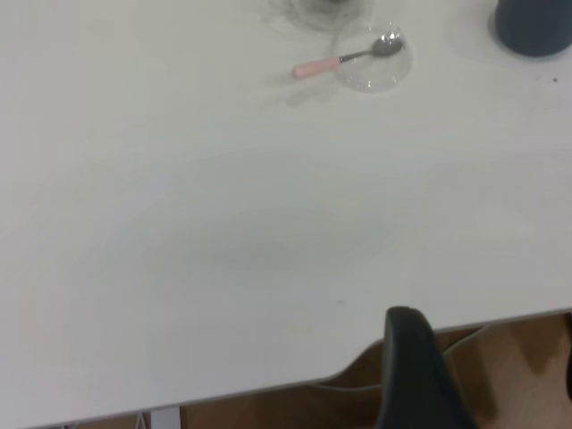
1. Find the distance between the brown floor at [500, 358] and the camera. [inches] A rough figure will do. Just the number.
49
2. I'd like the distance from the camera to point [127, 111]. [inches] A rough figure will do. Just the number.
22
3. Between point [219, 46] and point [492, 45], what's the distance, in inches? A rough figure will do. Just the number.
11
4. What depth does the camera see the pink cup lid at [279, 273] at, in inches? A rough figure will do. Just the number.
pink cup lid not visible
